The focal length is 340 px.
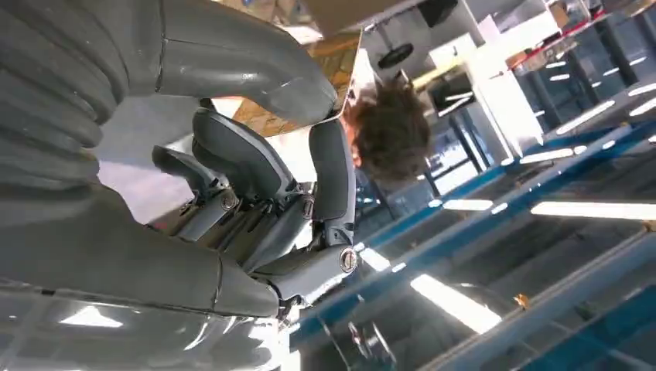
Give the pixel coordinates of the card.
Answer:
(345, 65)

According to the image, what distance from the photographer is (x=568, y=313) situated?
2.17 metres

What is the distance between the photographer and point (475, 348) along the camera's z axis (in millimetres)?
2152

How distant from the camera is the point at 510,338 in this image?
215.6 cm

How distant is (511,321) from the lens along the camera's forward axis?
7.089 ft
